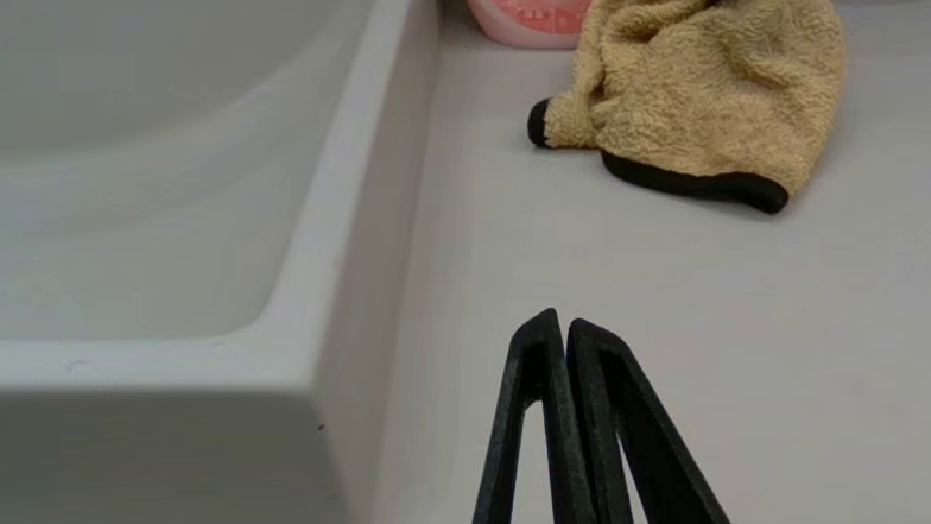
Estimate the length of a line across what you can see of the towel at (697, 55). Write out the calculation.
True size: about 12.2 cm
Edge pixels: (587, 12), (836, 109)
Size in the image = sqrt((836 - 587)^2 + (109 - 12)^2) = 267 px
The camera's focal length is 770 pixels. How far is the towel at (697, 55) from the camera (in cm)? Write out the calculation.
Distance from the camera = focal length * true size / size in the image = 770 * 12.2 / 267 = 35.2 cm
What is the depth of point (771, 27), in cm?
31.4
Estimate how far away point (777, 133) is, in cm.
31.6
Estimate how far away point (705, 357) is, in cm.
24.9
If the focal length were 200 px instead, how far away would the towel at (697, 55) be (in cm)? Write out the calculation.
Distance from the camera = focal length * true size / size in the image = 200 * 12.2 / 267 = 9.1 cm
